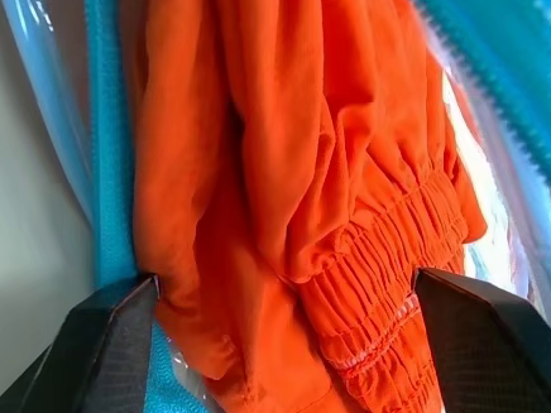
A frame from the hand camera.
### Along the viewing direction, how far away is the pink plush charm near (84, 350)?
Pink plush charm not visible

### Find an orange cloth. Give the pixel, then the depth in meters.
(290, 182), 0.092 m

